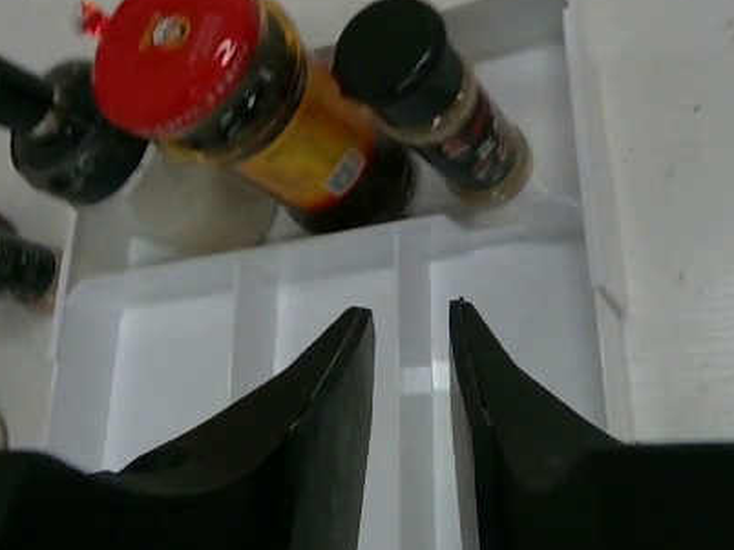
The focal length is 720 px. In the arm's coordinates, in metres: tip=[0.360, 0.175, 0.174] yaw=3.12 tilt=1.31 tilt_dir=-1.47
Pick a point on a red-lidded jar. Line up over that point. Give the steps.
Red-lidded jar: pixel (205, 70)
Where the gripper would land: (590, 418)
Error right in the image ~ -0.075 m
Error up in the image ~ 0.092 m
Image right, in the arm's axes = (cos(yaw), sin(yaw)) = (cos(3.12), sin(3.12)) = (-1.000, 0.022)
Image up, in the arm's axes = (-sin(yaw), cos(yaw)) = (-0.022, -1.000)
Move = error right * image right + error up * image up = -0.075 * (-1.000, 0.022) + 0.092 * (-0.022, -1.000) = (0.073, -0.094) m
Target = tip + move = (0.360, 0.175) + (0.073, -0.094) = (0.433, 0.081) m
Distance to move = sqrt(0.073**2 + (-0.094)**2) = 0.119 m
Already lined up (within 0.02 m)? 0.119 >= 0.02, so no
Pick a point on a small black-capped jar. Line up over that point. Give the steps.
Small black-capped jar: pixel (400, 66)
Where the gripper would land: (590, 418)
Error right in the image ~ -0.024 m
Error up in the image ~ 0.099 m
Image right, in the arm's axes = (cos(yaw), sin(yaw)) = (cos(3.12), sin(3.12)) = (-1.000, 0.022)
Image up, in the arm's axes = (-sin(yaw), cos(yaw)) = (-0.022, -1.000)
Move = error right * image right + error up * image up = -0.024 * (-1.000, 0.022) + 0.099 * (-0.022, -1.000) = (0.022, -0.100) m
Target = tip + move = (0.360, 0.175) + (0.022, -0.100) = (0.382, 0.075) m
Distance to move = sqrt(0.022**2 + (-0.100)**2) = 0.102 m
Already lined up (within 0.02 m)? 0.102 >= 0.02, so no
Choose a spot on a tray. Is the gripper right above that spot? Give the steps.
Tray: pixel (165, 340)
Where the gripper would land: (590, 418)
Error right in the image ~ -0.212 m
Error up in the image ~ 0.054 m
Image right, in the arm's axes = (cos(yaw), sin(yaw)) = (cos(3.12), sin(3.12)) = (-1.000, 0.022)
Image up, in the arm's axes = (-sin(yaw), cos(yaw)) = (-0.022, -1.000)
Move = error right * image right + error up * image up = -0.212 * (-1.000, 0.022) + 0.054 * (-0.022, -1.000) = (0.211, -0.059) m
Target = tip + move = (0.360, 0.175) + (0.211, -0.059) = (0.571, 0.116) m
Distance to move = sqrt(0.211**2 + (-0.059)**2) = 0.219 m
Lined up (within 0.02 m)? 0.219 >= 0.02, so no
